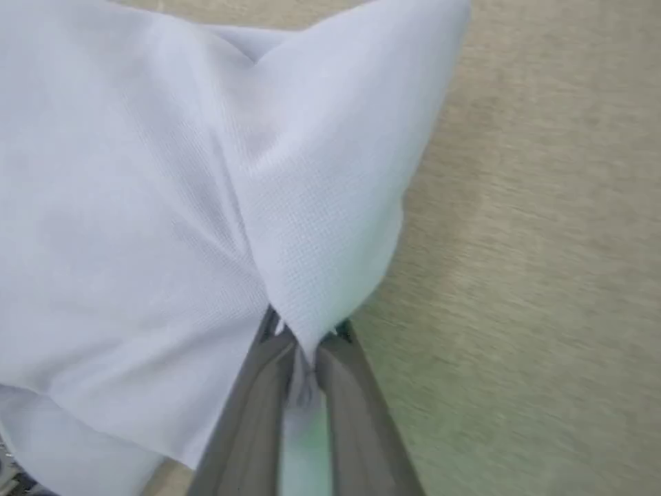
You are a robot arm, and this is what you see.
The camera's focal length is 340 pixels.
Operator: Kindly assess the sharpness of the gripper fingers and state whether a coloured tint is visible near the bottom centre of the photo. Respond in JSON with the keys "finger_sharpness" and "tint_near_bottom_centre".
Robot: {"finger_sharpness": "blurry", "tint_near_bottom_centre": "green"}
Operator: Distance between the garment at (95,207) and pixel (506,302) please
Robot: Measured in 3D, the distance from the garment at (95,207) to pixel (506,302) is 7.1 in.
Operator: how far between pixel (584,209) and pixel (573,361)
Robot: Taking depth into account, pixel (584,209) and pixel (573,361) are 2.2 in apart.
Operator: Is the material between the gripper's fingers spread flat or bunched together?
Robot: It is bunched together.
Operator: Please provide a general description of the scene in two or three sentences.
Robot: A pale, nearly white piece of fabric is held between the two dark fingers of a gripper at the bottom of the view. The fabric covers much of the left side and lies over a beige, textured surface. A small, dark, unidentified object is partly visible in the lower left corner.
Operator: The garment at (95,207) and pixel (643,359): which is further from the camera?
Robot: Comparing pixel (643,359) and the garment at (95,207), the more distant object is the garment at (95,207).
